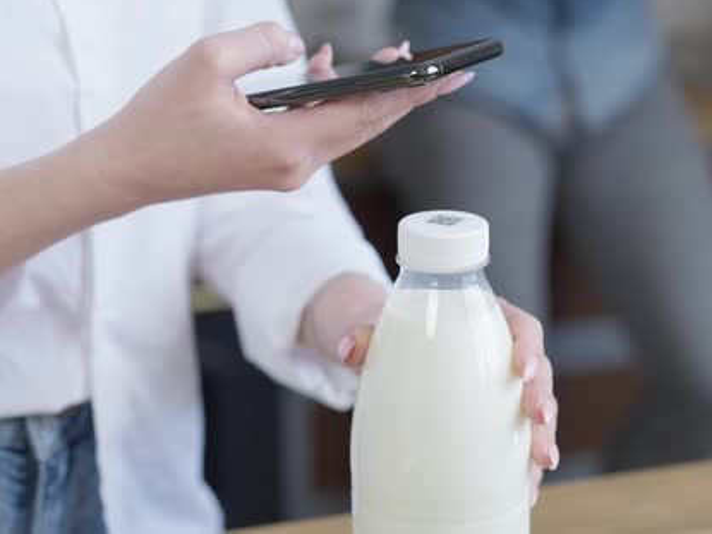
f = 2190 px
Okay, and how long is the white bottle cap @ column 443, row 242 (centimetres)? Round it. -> 4
